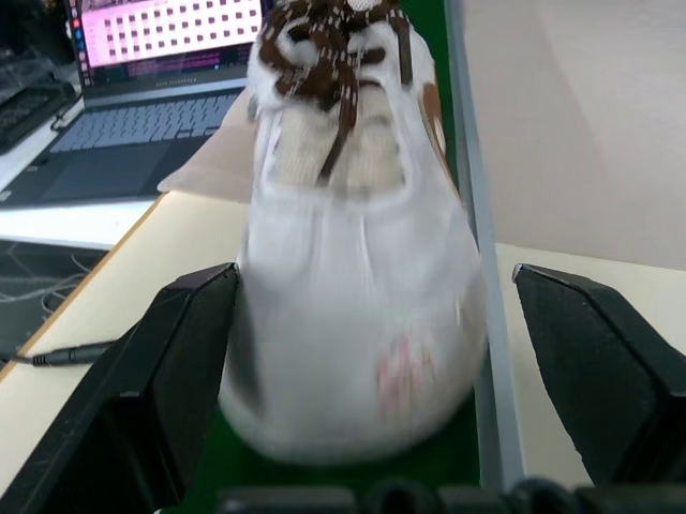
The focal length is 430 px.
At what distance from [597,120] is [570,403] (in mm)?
266

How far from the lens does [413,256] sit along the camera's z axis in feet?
0.309

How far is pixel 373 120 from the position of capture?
106 millimetres

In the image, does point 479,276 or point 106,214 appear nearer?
point 479,276

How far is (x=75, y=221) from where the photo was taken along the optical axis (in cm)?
42.2

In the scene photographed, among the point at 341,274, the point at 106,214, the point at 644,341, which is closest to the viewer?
the point at 644,341

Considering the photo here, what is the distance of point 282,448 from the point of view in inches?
3.52

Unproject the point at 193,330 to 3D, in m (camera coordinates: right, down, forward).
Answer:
(-0.026, 0.013, 0.074)

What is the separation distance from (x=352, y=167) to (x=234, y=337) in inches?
1.89

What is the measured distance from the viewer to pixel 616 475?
0.068 m

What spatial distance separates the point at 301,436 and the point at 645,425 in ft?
0.201

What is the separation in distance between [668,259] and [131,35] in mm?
626

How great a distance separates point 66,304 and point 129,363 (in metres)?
0.219

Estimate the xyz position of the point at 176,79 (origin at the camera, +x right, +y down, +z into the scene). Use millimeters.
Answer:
(-217, -235, 548)

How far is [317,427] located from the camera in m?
0.088

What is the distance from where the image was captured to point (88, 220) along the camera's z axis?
0.421m

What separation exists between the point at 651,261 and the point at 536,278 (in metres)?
0.144

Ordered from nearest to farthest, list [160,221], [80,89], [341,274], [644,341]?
[644,341] → [341,274] → [160,221] → [80,89]

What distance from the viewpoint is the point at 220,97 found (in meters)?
0.523

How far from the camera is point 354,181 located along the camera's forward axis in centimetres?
10.0

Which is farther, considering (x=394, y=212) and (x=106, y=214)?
(x=106, y=214)

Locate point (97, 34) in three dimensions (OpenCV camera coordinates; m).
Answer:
(-0.321, -0.294, 0.547)

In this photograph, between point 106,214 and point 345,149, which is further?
point 106,214
